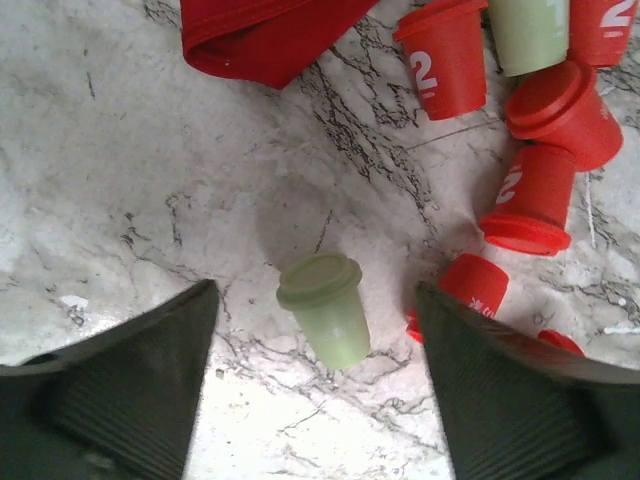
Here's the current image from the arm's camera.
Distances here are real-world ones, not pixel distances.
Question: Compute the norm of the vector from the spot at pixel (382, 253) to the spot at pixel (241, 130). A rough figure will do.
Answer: A string stretched from the spot at pixel (382, 253) to the spot at pixel (241, 130) would measure 8 cm.

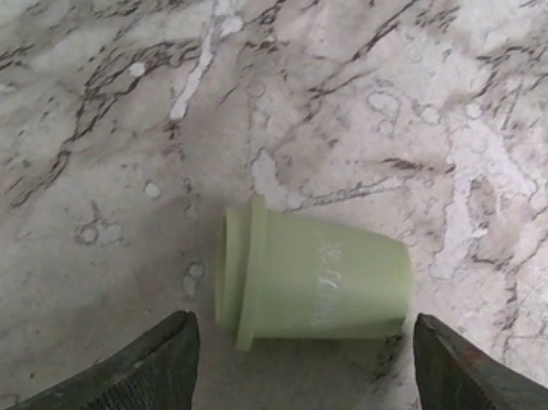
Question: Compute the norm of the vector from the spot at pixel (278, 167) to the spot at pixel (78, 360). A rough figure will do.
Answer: A string stretched from the spot at pixel (278, 167) to the spot at pixel (78, 360) would measure 7 cm.

